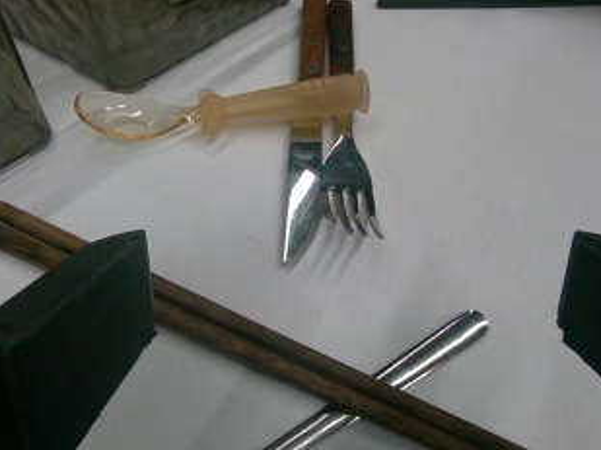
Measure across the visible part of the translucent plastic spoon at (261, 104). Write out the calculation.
Physical size ≈ 12.7 cm
Edges: (83, 119), (368, 96)
Apparent size = √((368 − 83)² + (119 − 96)²) = 286 px
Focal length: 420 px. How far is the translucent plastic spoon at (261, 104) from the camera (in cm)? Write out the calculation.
Depth = focal length × physical size / apparent size = 420 × 12.7 / 286 = 18.7 cm
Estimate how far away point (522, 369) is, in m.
0.143
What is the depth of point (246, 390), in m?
0.127
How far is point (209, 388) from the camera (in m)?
0.126
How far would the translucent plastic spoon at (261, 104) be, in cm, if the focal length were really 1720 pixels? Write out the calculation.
Depth = focal length × physical size / apparent size = 1720 × 12.7 / 286 = 76.4 cm
